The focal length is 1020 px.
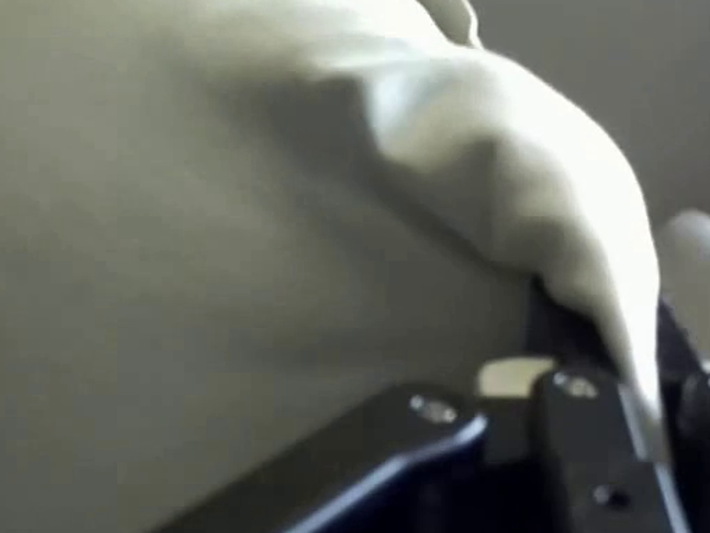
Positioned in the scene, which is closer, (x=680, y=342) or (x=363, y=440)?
(x=363, y=440)

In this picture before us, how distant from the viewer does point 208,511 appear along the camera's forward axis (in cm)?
10.2

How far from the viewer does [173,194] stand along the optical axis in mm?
154

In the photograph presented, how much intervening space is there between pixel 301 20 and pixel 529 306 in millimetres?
56

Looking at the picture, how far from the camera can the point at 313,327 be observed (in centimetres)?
14.8

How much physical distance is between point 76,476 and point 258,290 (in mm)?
37

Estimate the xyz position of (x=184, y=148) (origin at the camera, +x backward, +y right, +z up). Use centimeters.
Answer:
(-15.5, -2.6, 1.8)

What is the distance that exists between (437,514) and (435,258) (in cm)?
4.1

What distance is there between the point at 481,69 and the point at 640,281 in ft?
0.13

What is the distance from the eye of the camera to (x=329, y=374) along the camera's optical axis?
0.483ft

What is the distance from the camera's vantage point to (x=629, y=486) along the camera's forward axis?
3.88 inches

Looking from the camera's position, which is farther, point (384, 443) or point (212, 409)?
point (212, 409)

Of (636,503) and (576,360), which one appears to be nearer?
(636,503)

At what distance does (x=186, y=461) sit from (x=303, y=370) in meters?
0.02

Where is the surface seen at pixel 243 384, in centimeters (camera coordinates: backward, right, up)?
(-14.8, -1.6, -1.7)

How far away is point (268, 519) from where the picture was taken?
0.331 ft

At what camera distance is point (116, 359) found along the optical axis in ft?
0.49

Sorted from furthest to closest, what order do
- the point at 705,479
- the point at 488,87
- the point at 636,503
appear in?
1. the point at 488,87
2. the point at 705,479
3. the point at 636,503

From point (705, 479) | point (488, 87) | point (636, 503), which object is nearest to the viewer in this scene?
point (636, 503)

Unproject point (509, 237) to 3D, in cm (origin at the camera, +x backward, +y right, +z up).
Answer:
(-14.1, 2.2, 0.4)

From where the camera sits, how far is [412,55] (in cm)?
15.2

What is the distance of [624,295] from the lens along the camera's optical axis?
0.14m
